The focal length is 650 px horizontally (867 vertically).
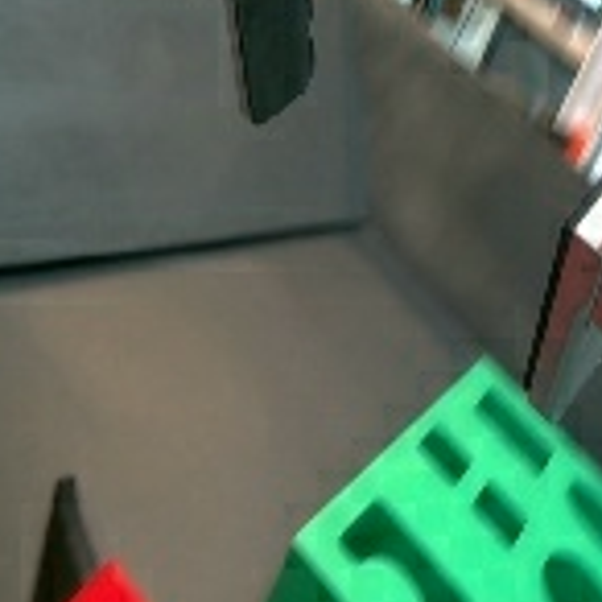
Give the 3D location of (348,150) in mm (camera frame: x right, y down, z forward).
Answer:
(47, -109, 625)

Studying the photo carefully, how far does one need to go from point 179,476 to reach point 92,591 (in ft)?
0.57

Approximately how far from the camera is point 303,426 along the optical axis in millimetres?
406

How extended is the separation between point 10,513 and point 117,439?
2.42 inches

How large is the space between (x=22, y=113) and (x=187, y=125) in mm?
119

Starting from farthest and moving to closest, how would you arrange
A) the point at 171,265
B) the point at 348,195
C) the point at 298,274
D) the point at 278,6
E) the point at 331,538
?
the point at 348,195 > the point at 298,274 > the point at 171,265 > the point at 331,538 > the point at 278,6

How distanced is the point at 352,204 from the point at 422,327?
0.407 ft

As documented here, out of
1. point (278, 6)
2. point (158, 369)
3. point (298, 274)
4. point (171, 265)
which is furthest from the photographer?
point (298, 274)

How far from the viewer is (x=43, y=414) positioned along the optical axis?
33.3 cm

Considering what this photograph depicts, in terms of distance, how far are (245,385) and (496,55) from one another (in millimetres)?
1974

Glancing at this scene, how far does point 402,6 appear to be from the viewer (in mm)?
624

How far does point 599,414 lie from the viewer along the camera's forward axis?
507 millimetres

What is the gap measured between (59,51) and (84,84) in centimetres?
2.0

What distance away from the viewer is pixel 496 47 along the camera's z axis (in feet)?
7.00

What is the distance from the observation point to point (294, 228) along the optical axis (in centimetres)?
56.0

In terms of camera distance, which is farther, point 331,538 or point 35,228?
point 35,228

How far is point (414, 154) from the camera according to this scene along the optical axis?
0.61 meters

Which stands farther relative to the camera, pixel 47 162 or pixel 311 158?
pixel 311 158

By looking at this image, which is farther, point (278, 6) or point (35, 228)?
point (35, 228)

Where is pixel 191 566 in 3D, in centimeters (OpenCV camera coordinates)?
(-5.2, 9.5, 31.0)

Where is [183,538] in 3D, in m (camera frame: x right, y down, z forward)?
(-0.057, 0.087, 0.318)

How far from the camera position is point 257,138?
1.759 feet

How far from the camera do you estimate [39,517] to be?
29.6 centimetres
